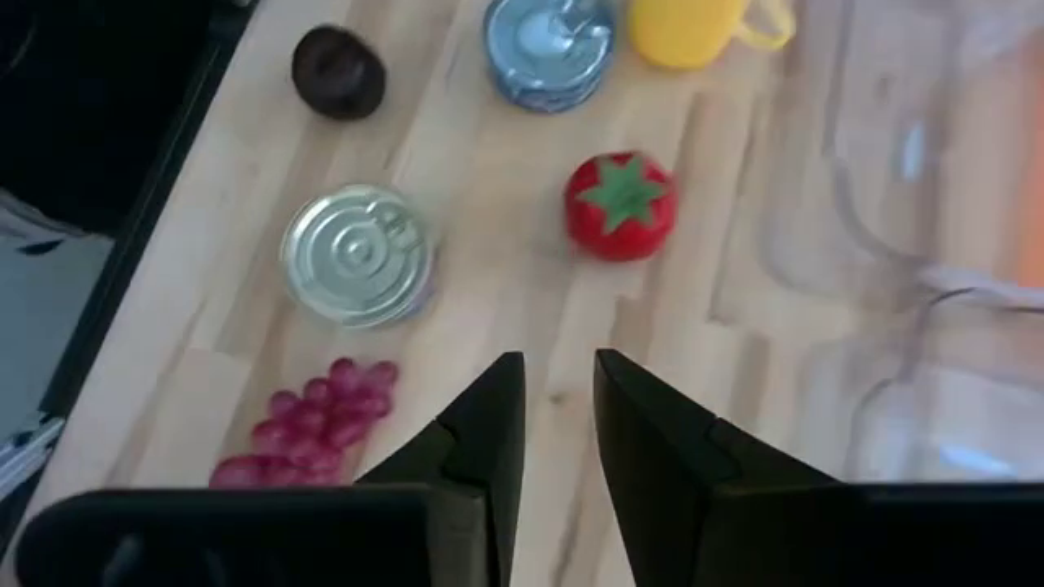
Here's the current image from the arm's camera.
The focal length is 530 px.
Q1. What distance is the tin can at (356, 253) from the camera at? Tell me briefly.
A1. From the lens, the tin can at (356, 253) is about 30.2 centimetres away.

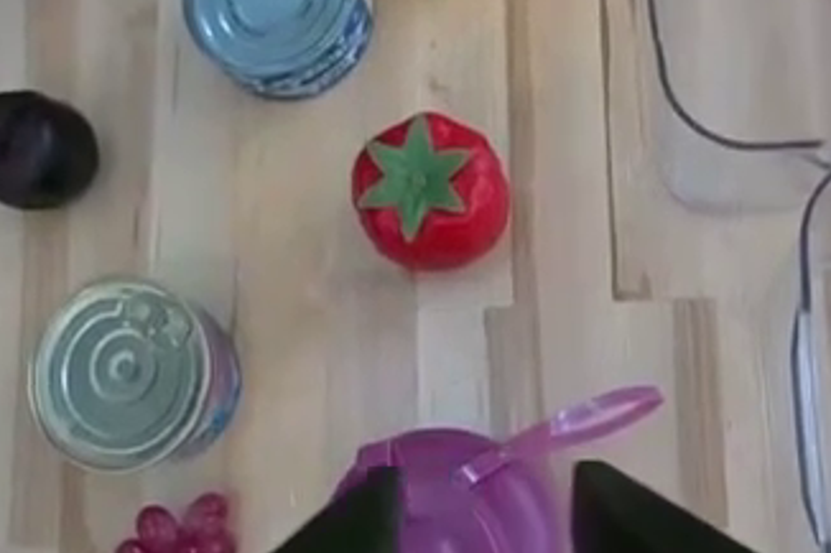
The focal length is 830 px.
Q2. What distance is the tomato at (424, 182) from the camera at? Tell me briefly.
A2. From the lens, the tomato at (424, 182) is about 32.3 centimetres away.

